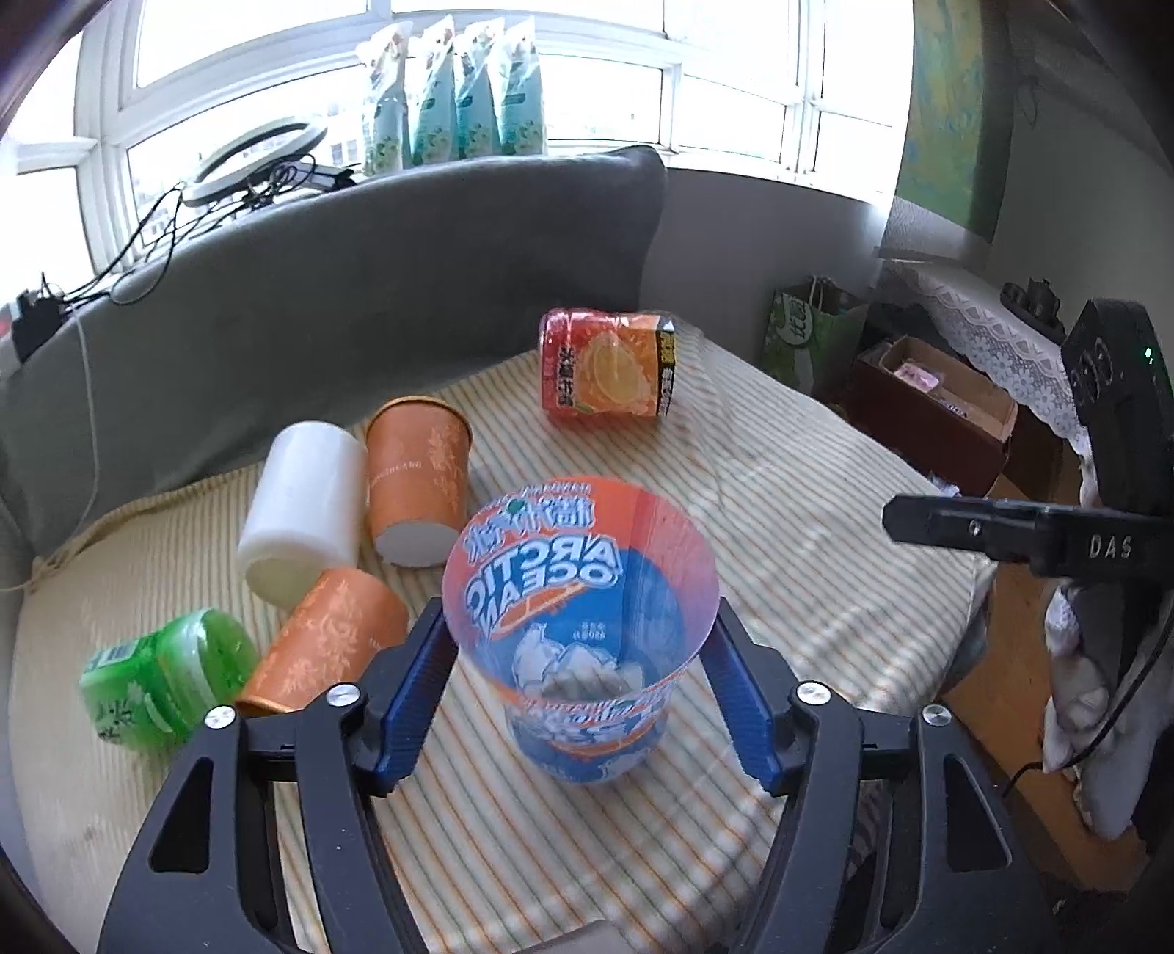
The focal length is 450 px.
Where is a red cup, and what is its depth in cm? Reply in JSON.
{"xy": [604, 366], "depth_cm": 30.6}
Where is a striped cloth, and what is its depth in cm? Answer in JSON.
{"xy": [771, 514], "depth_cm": 28.5}
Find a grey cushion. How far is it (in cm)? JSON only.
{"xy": [366, 293], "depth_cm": 35.0}
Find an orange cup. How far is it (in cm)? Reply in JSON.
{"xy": [417, 481], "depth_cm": 23.1}
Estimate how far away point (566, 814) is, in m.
0.159
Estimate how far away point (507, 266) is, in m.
0.411
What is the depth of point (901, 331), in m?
0.770
